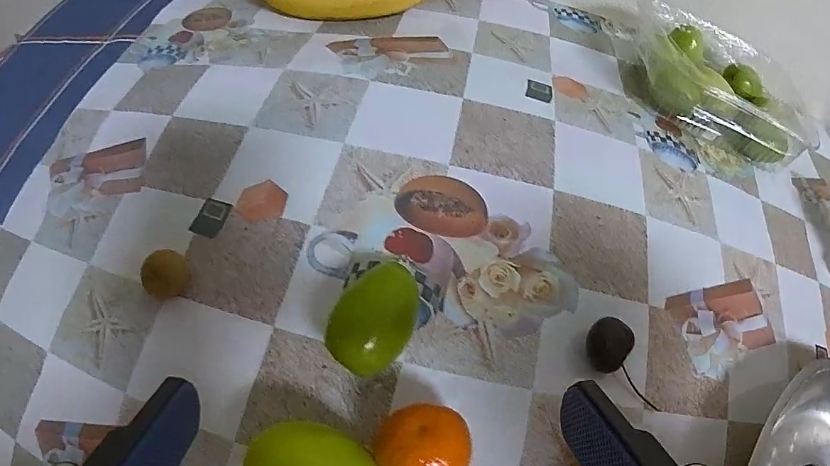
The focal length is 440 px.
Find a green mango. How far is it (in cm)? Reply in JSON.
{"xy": [370, 325], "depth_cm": 18.4}
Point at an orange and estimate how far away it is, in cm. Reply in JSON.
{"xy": [422, 447], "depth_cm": 15.9}
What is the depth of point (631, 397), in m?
0.195
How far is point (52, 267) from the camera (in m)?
0.232
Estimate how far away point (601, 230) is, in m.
0.241
